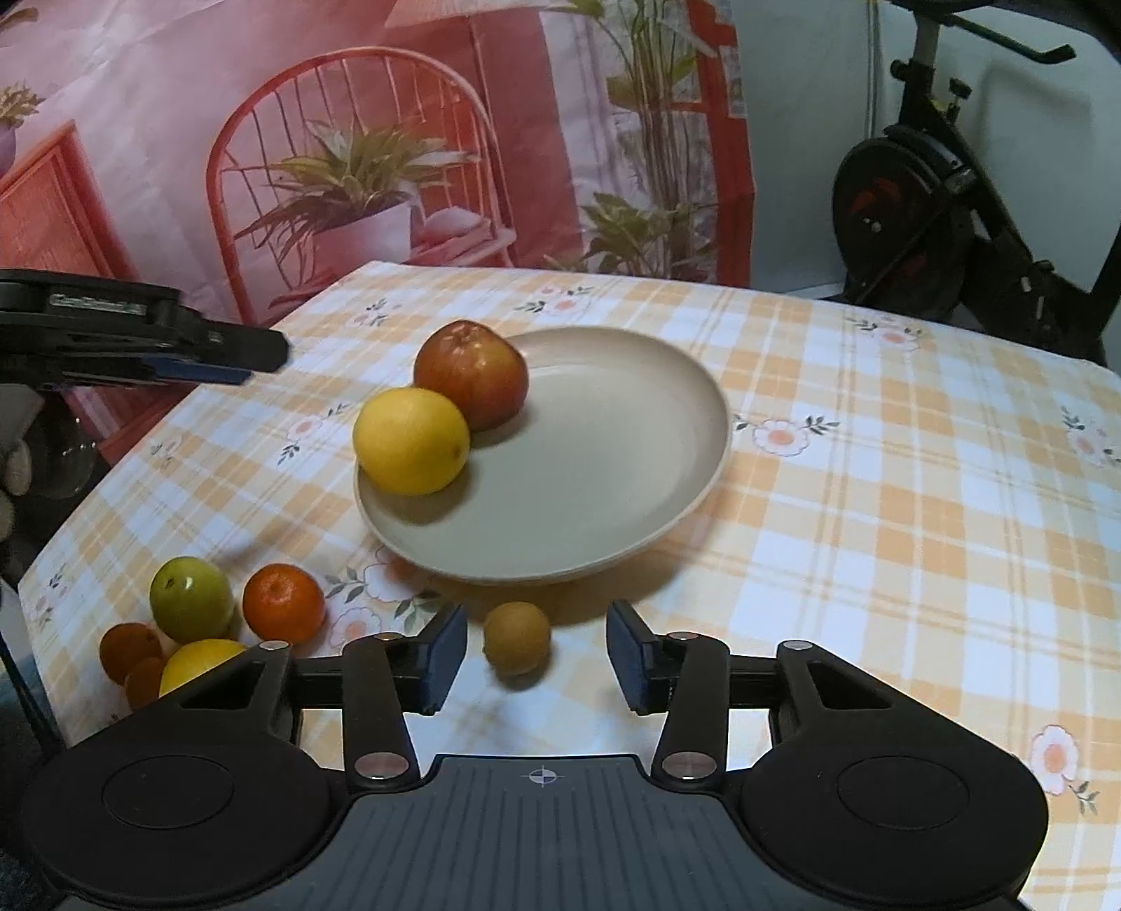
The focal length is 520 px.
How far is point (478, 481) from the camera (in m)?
0.28
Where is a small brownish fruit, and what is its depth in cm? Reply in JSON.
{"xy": [517, 638], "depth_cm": 18.0}
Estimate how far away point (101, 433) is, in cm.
58.8
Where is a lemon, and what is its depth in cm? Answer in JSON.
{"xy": [410, 442], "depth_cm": 24.2}
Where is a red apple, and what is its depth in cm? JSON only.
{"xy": [471, 375], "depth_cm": 26.9}
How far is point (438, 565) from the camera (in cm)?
22.9
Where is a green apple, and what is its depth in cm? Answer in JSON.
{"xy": [191, 598], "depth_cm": 21.2}
